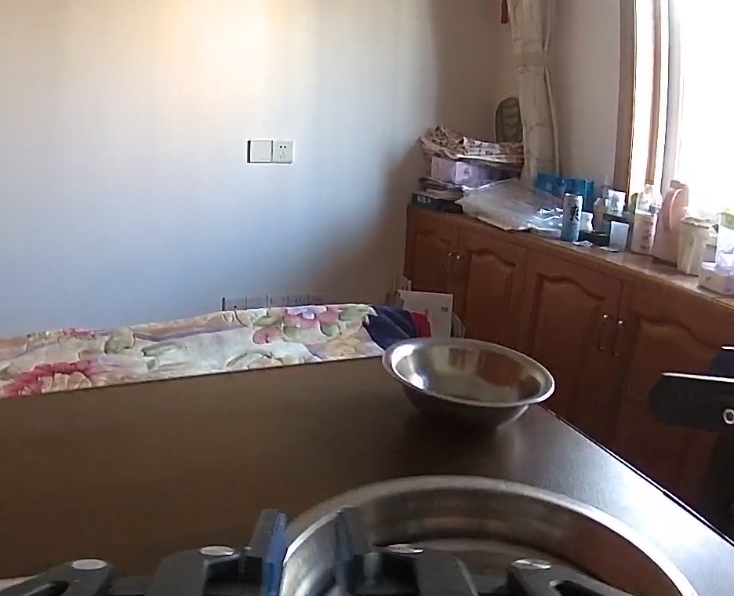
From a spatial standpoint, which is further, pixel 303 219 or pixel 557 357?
pixel 303 219

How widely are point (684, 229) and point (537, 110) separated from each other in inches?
32.31

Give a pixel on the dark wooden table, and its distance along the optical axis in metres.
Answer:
(35, 473), 0.311 metres

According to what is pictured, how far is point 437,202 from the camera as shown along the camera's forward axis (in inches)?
86.79

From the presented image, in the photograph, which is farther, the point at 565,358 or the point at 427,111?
the point at 427,111

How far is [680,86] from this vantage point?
5.541 ft

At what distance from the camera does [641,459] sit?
1.312 metres

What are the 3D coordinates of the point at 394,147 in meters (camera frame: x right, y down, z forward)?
(0.116, -0.602, 2.287)

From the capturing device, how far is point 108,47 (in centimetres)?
176.3

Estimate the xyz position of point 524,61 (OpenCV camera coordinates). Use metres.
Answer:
(0.591, -0.895, 2.010)

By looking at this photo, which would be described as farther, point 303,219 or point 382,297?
point 382,297

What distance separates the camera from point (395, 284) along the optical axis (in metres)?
2.434

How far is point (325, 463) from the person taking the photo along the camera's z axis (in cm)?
36.3

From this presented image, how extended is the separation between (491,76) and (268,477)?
2.372 metres

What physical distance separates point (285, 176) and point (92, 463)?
1.898 metres

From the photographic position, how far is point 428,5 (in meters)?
2.182

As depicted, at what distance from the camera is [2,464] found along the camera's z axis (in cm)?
31.4

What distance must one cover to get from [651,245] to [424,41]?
122.6 cm
